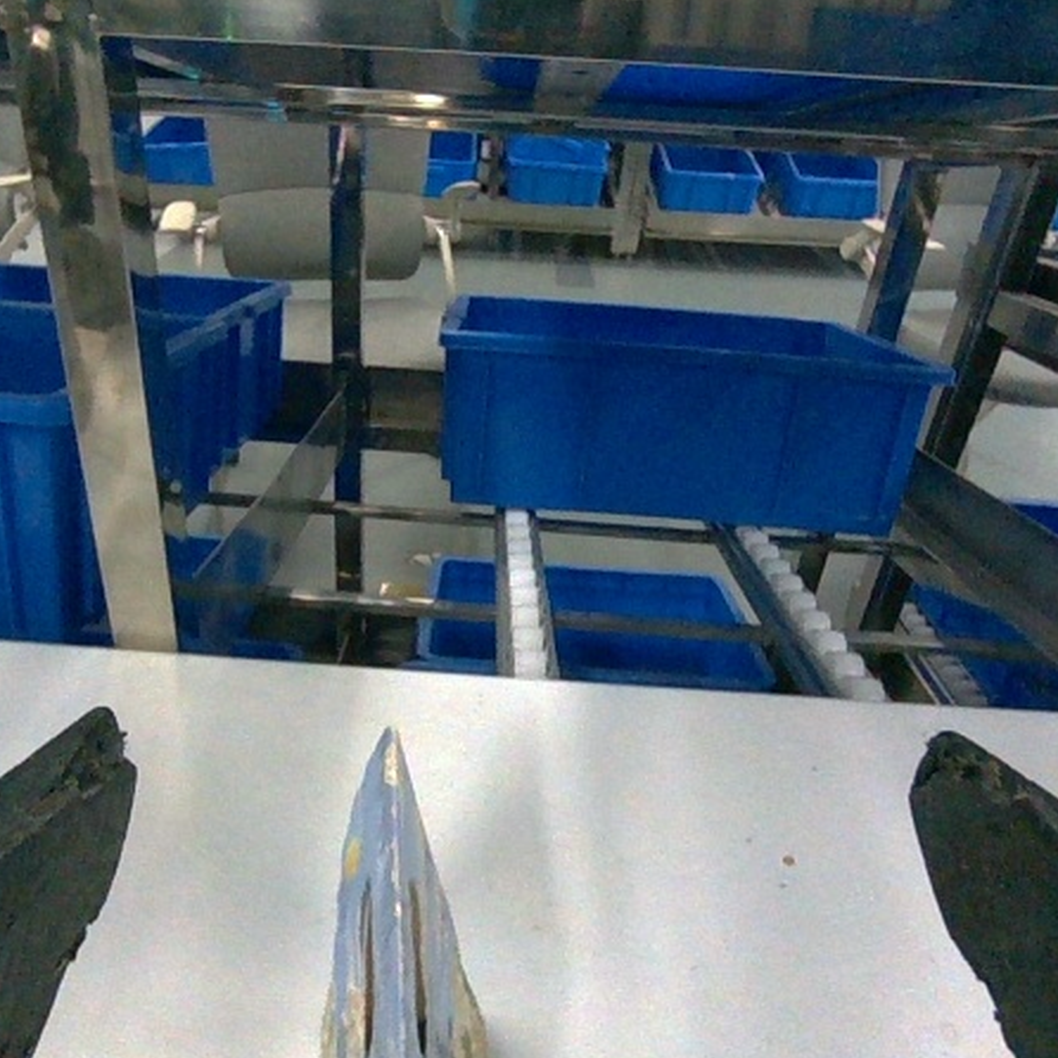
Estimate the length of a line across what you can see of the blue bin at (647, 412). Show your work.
True span: about 44.1 cm
Endpoints: (444, 397), (917, 433)
Span in the image = sqrt((917 - 444)^2 + (433 - 397)^2) = 474 px
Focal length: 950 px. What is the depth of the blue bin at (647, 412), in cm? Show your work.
Distance from the camera = focal length * true span / span in the image = 950 * 44.1 / 474 = 88.4 cm
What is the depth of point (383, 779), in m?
0.264
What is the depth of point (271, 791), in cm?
45.7
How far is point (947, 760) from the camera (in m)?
0.096
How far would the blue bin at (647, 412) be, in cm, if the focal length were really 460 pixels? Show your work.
Distance from the camera = focal length * true span / span in the image = 460 * 44.1 / 474 = 42.8 cm
